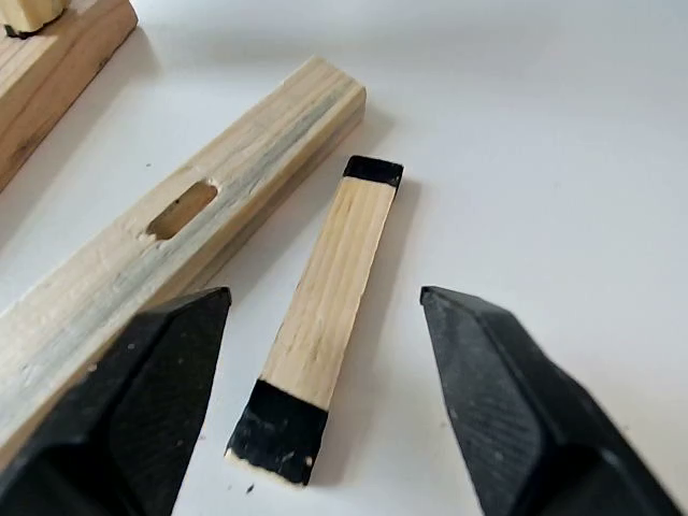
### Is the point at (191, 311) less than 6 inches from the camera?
yes

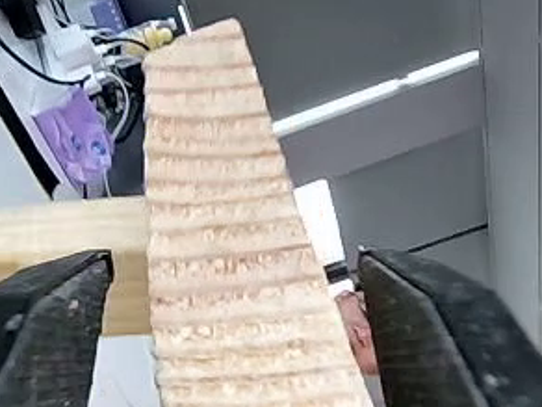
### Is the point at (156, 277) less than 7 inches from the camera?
yes

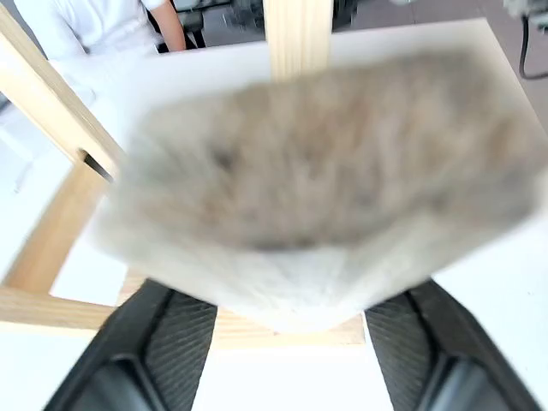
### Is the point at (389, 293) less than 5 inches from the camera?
yes

